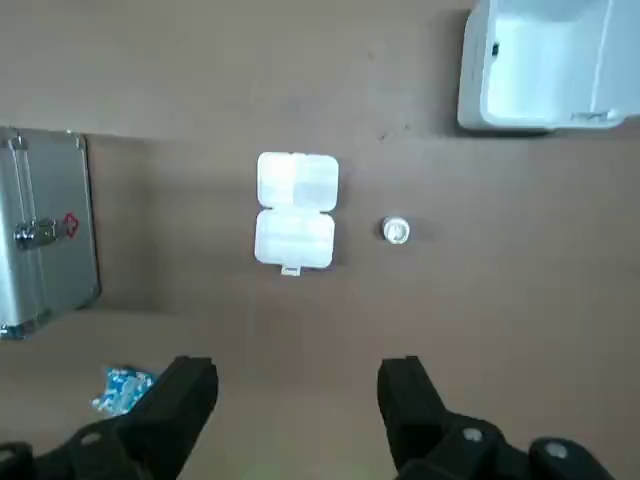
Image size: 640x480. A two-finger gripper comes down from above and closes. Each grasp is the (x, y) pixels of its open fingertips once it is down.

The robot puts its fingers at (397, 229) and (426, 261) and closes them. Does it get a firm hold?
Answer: No

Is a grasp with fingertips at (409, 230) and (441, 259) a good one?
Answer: No

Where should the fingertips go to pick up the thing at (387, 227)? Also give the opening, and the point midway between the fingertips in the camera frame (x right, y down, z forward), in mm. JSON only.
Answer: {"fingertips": [[377, 236], [411, 217]], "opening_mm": 52, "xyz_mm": [98, -23, 533]}

